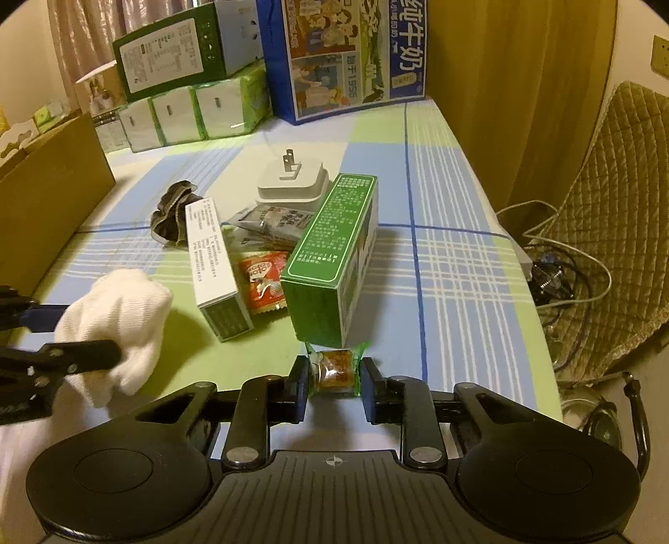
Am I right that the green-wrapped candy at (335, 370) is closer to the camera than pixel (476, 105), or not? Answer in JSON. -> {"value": true}
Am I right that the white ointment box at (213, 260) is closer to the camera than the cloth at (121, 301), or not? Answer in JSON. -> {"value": false}
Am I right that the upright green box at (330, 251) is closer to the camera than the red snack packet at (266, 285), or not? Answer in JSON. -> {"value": true}
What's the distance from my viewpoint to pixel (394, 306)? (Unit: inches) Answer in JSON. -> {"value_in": 8.3}
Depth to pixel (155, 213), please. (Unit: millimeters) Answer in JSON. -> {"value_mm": 248}
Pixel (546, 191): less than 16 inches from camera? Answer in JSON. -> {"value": false}
